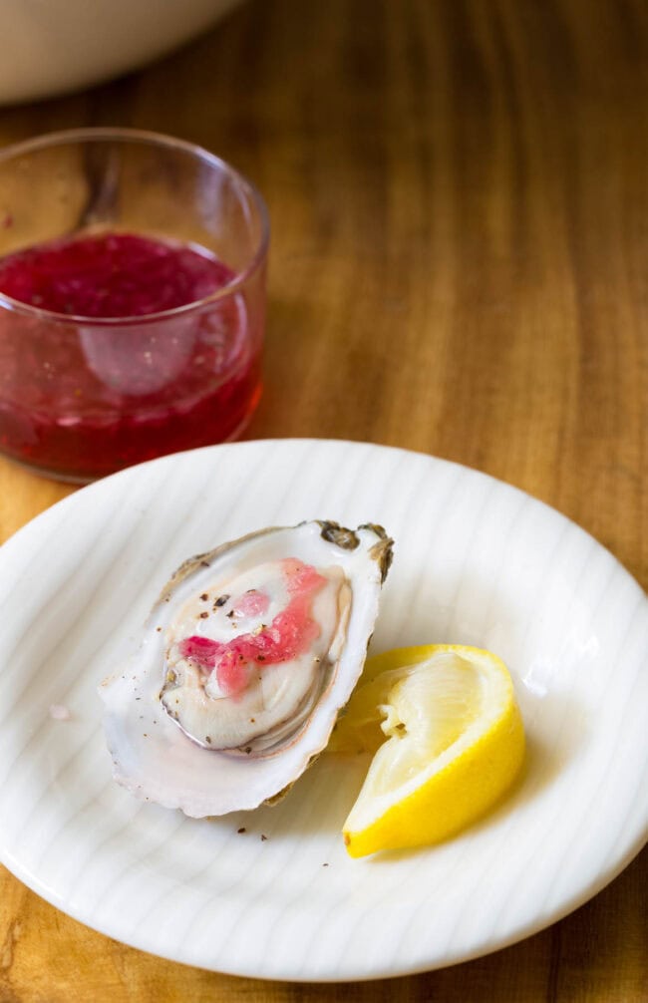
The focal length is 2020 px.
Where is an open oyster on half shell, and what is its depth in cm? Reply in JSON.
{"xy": [245, 666], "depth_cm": 46.0}
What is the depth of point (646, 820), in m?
0.432
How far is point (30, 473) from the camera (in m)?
0.567
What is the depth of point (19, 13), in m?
0.580
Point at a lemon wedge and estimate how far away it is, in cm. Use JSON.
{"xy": [429, 744], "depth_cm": 44.7}
